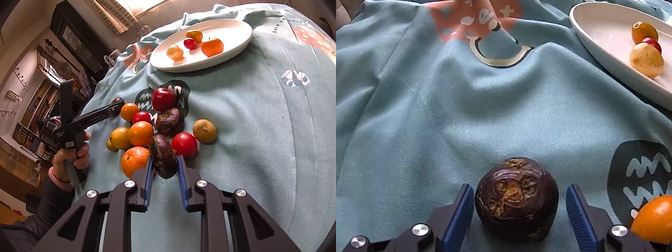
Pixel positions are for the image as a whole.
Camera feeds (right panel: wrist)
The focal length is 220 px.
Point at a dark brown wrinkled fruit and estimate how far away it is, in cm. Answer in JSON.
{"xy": [516, 209], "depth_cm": 10.0}
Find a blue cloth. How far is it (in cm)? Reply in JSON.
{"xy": [394, 120], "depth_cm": 13.5}
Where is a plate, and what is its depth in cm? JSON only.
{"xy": [590, 23], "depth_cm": 25.8}
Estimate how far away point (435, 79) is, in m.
0.152
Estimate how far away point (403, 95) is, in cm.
15.0
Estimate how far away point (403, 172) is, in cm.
11.6
